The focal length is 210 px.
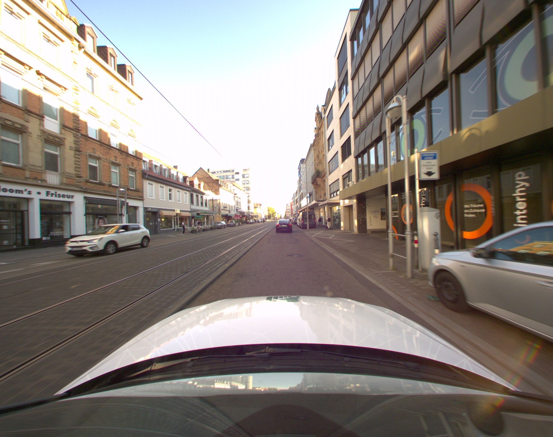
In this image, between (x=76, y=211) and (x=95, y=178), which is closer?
(x=76, y=211)

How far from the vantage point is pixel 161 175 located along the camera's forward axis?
29.3 meters

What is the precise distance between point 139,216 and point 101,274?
69.9 ft

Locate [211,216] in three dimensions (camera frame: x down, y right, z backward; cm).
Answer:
(-7, -1620, -4839)

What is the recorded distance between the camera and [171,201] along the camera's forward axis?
101ft

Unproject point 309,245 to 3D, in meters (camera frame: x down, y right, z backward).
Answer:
(1.53, 1.62, -11.58)

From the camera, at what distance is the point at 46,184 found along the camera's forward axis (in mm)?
14256

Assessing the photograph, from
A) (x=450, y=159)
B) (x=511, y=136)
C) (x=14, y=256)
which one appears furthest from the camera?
(x=14, y=256)

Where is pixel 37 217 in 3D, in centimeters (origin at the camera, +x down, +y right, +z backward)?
(1, -1624, -1382)

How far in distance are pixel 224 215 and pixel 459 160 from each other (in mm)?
55466

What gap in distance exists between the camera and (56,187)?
585 inches

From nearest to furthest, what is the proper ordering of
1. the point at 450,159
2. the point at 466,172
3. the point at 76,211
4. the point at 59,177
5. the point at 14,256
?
the point at 450,159
the point at 466,172
the point at 14,256
the point at 59,177
the point at 76,211

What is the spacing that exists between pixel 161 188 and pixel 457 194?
31.4 m

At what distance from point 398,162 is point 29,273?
13749mm

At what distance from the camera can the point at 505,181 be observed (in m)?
6.36

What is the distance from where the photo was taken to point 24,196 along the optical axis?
1316 centimetres

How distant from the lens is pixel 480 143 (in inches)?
203

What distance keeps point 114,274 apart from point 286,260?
5.20m

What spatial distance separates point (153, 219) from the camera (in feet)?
89.6

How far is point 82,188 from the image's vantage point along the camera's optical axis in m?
17.1

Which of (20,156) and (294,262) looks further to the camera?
(20,156)

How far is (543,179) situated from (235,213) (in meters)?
69.6

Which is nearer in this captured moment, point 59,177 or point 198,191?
point 59,177
